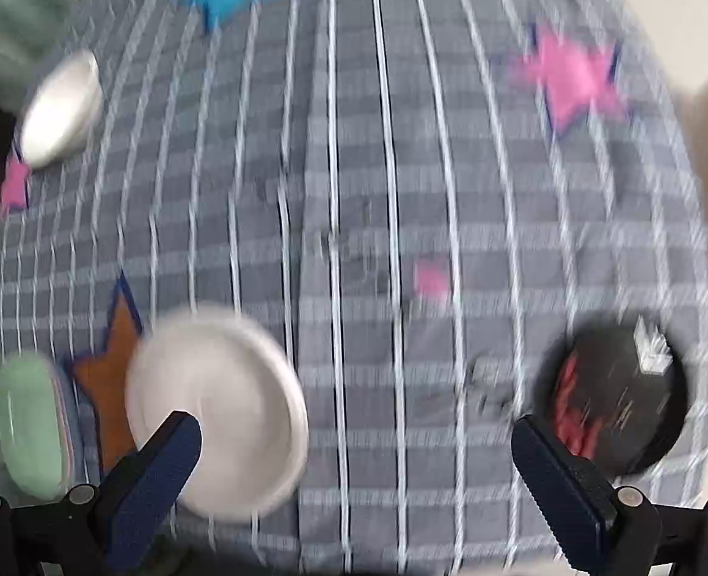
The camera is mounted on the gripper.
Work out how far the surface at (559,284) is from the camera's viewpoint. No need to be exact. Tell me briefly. I'd estimate 24 cm.
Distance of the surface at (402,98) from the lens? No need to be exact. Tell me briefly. Somewhere near 26 cm.
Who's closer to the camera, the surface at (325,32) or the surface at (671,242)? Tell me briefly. The surface at (671,242) is in front.
